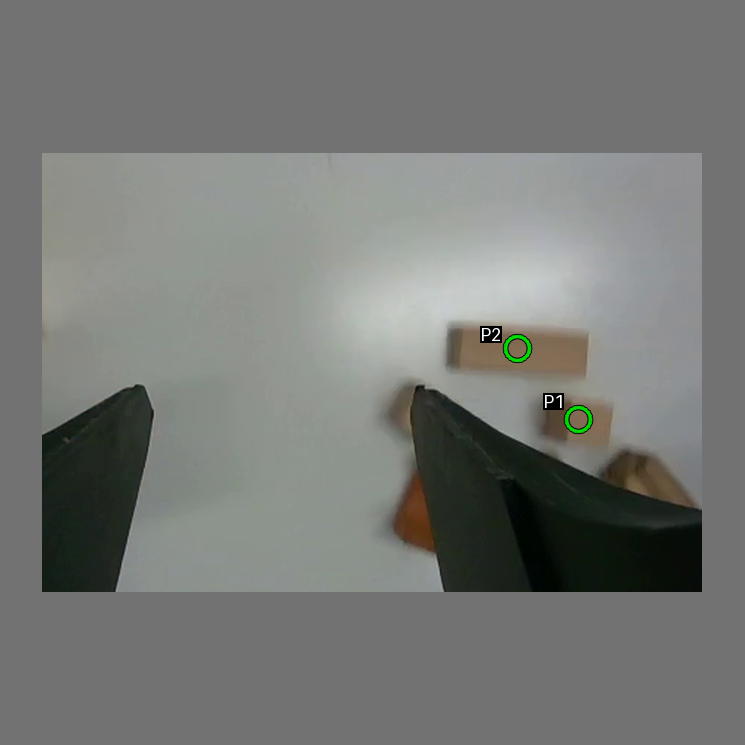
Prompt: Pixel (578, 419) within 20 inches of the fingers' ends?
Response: Yes

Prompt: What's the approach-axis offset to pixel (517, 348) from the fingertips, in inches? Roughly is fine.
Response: Roughly 6 inches

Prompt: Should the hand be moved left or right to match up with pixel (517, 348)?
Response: Right

